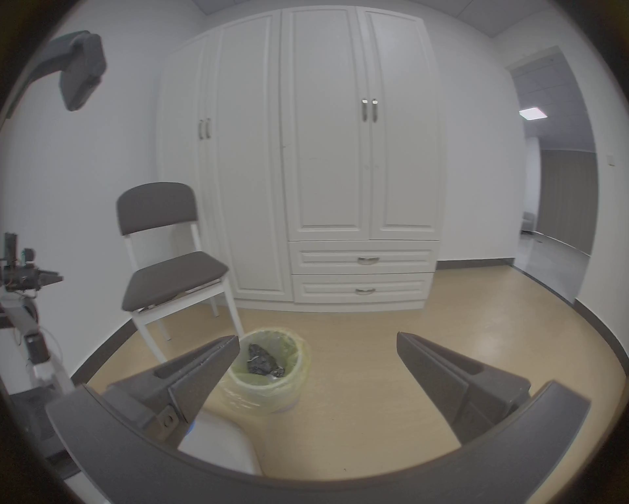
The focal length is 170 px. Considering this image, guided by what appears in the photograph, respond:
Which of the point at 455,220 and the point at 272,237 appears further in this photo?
the point at 455,220

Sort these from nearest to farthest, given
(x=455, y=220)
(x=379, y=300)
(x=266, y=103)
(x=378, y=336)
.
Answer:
1. (x=266, y=103)
2. (x=378, y=336)
3. (x=379, y=300)
4. (x=455, y=220)

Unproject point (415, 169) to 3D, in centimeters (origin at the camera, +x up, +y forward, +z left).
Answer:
(38.0, 66.8, -47.0)

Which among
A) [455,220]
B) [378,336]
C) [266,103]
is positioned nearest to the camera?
[266,103]

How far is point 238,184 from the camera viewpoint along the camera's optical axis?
74.6 cm

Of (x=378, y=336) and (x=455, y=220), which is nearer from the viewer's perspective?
(x=378, y=336)

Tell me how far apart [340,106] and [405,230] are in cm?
64.9

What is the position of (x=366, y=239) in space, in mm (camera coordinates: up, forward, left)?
(61, 800, -253)

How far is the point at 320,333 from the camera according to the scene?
830 millimetres

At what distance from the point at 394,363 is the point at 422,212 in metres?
0.711

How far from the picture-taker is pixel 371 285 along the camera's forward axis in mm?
884

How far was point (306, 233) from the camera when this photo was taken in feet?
2.659

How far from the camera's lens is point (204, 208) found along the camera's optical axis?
2.609 ft

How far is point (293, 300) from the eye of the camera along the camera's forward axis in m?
0.954

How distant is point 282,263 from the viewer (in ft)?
2.877

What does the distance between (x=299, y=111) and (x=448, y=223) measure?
145.7 centimetres

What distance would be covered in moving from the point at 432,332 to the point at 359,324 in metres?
0.409

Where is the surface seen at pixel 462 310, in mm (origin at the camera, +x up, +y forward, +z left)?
(-380, 855, -962)

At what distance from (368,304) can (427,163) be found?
801 millimetres

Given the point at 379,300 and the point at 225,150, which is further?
the point at 379,300

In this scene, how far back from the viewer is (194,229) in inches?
29.87

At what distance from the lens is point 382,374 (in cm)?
58.0

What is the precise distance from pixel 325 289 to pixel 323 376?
1.443 feet
